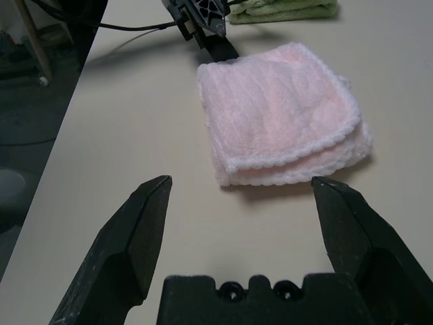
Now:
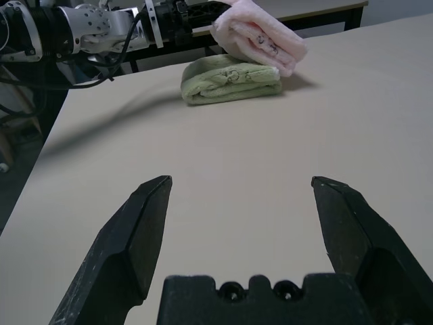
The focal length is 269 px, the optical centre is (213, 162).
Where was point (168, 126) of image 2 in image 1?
hidden
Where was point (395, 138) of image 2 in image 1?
out of view
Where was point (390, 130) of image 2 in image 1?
out of view
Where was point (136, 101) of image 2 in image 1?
hidden
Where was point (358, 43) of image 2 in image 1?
out of view
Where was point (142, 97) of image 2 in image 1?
hidden
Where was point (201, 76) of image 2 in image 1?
out of view
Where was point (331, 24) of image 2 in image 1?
out of view
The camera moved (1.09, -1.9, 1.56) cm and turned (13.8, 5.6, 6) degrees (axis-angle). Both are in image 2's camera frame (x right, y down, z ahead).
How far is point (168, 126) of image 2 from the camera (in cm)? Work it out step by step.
Same point in image 1: hidden, so can't triangulate
Estimated depth ≈ 42.2 cm
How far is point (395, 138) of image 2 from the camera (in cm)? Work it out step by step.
Same point in image 1: out of view, so can't triangulate
Estimated depth ≈ 31.4 cm
